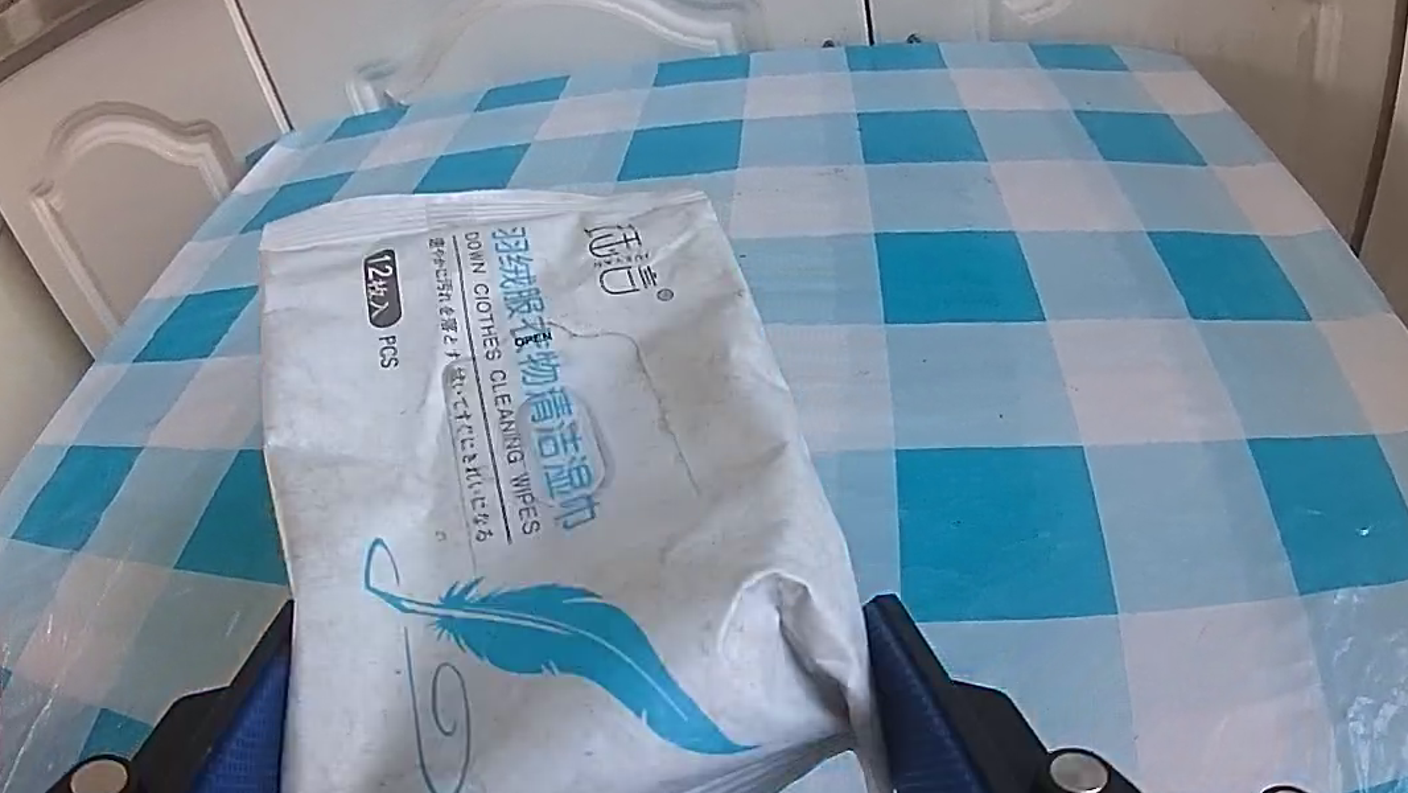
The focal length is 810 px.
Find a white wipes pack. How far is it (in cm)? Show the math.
Pixel: (543, 504)
Opposite edges: (295, 601), (832, 510)
Size in the image = √((832 - 295)² + (601 - 510)²) = 545 px
Actual size ≈ 7.5 cm
Depth = focal length · actual size / size in the image = 810 · 7.5 / 545 = 11.1 cm
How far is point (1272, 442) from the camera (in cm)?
18.2
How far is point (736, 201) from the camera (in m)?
0.33
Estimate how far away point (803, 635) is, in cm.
9.6
